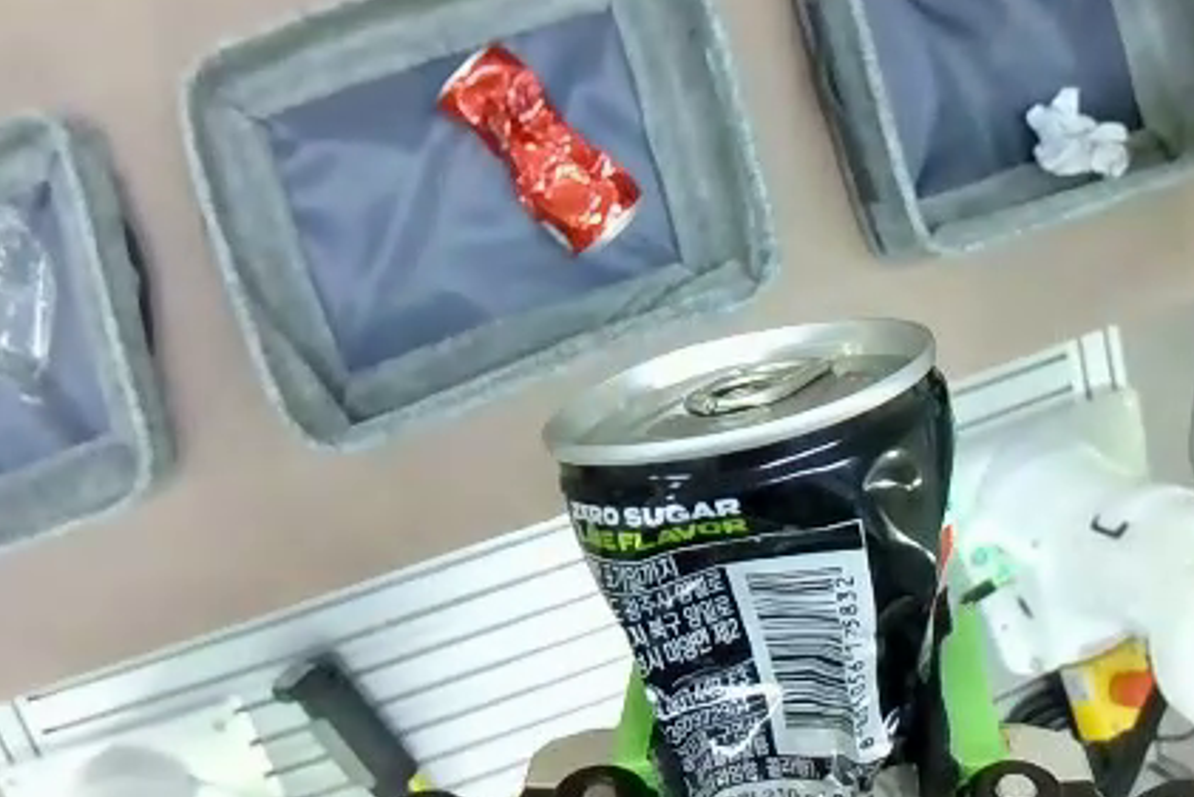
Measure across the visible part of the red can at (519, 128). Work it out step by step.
Physical size: about 12.7 cm
Endpoints: (461, 65), (617, 234)
Size in pixels = sqrt((617 - 461)^2 + (234 - 65)^2) = 230 px
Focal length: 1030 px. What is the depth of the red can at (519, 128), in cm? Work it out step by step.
Distance from the camera = focal length * physical size / size in pixels = 1030 * 12.7 / 230 = 56.9 cm
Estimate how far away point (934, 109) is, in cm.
65.3
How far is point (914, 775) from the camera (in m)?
0.125
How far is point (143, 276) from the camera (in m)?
0.523
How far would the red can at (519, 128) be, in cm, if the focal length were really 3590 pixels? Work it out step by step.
Distance from the camera = focal length * physical size / size in pixels = 3590 * 12.7 / 230 = 198.2 cm
